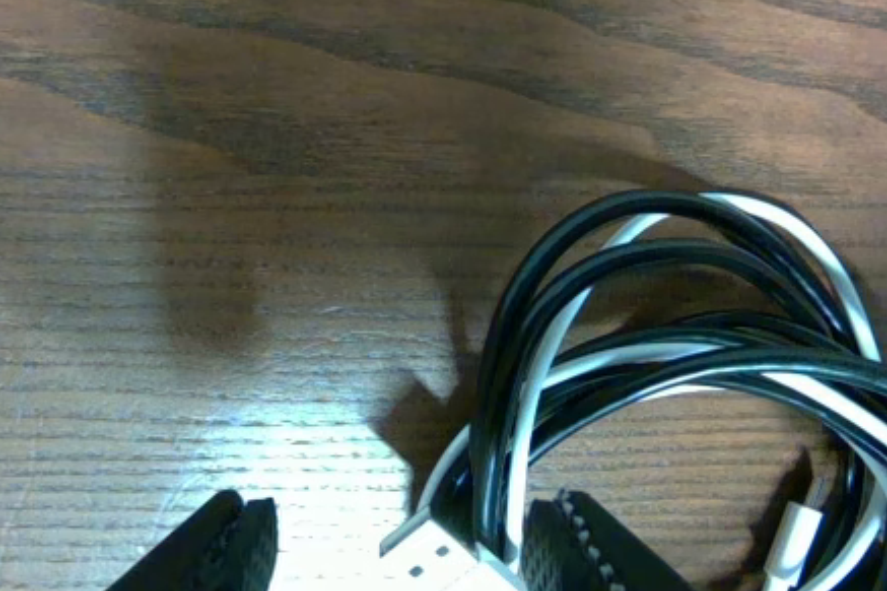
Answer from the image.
I need to center on the coil @ 705,368. Shift left or right?
1) right
2) left
Answer: 1)
Work out how far the gripper fingertips are from the white USB plug @ 437,557. Give it in centimetres.
Answer: 2.1cm
Determine the vertical component, in the gripper camera image, of the coil @ 705,368's offset from the gripper's pointing line. Give it in centimetres.
Answer: up 0.9cm
If I'm looking through this camera, how far away is the coil @ 705,368?
1) 6.1cm
2) 11.8cm
3) 3.2cm
Answer: 2)
